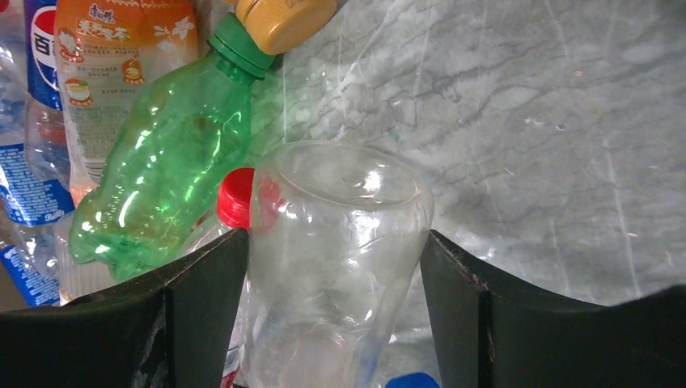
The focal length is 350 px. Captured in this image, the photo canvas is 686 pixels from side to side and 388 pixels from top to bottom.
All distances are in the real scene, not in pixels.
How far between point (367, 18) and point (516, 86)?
0.231 feet

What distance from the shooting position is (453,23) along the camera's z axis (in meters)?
0.14

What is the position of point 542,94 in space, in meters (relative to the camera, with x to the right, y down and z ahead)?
(0.071, -0.036, 0.129)

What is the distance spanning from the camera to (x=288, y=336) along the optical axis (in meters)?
0.17

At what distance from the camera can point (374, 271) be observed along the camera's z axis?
5.94 inches

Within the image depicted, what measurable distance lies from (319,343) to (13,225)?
33.9 cm

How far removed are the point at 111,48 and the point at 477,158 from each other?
189 millimetres

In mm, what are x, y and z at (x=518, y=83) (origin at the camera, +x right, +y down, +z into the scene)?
(64, -41, 132)

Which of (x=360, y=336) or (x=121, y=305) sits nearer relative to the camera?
(x=121, y=305)

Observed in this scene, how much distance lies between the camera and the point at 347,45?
16.4cm

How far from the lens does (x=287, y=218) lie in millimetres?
147

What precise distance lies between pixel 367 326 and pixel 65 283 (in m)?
0.31

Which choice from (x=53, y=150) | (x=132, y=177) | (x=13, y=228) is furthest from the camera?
(x=13, y=228)

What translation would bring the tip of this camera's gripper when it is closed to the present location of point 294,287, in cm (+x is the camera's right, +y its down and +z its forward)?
(-1.9, 2.3, 0.7)

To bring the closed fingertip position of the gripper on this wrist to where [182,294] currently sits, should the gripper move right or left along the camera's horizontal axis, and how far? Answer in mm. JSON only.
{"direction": "left", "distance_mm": 35}

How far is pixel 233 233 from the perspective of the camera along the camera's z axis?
13.5 cm

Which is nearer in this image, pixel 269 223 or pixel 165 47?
pixel 269 223

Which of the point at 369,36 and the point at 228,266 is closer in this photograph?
the point at 228,266

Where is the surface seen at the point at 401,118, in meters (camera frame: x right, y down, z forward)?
(0.024, -0.034, 0.160)

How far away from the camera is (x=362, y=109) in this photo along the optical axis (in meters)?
0.17

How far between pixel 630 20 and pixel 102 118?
251 mm

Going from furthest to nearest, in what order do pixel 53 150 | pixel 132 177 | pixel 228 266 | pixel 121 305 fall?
pixel 53 150 > pixel 132 177 > pixel 228 266 > pixel 121 305

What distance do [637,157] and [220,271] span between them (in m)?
0.14

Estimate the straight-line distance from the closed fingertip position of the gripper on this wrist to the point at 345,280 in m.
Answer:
0.02

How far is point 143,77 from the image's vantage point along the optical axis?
19.6 centimetres

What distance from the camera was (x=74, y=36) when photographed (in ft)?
0.56

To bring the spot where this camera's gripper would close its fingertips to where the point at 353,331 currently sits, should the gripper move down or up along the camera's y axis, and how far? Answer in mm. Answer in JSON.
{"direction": "down", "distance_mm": 45}
